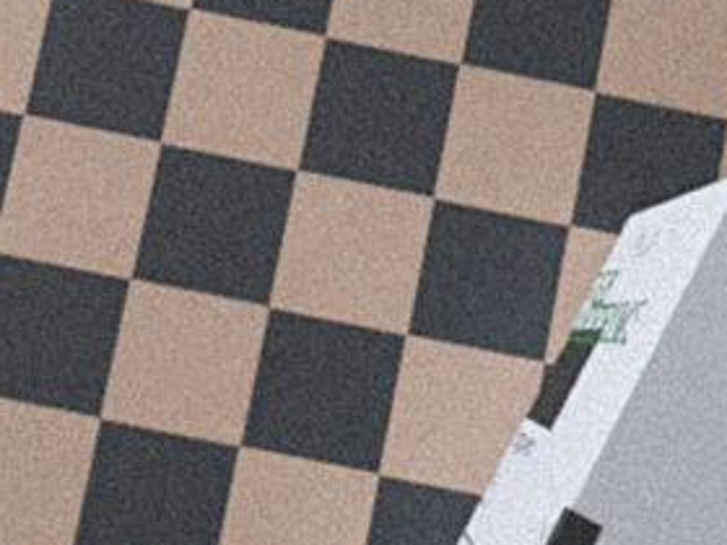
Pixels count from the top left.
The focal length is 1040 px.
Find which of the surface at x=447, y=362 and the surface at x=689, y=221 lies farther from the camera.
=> the surface at x=447, y=362
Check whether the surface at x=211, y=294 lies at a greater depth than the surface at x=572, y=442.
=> yes
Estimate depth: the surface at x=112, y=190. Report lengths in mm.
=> around 212 mm
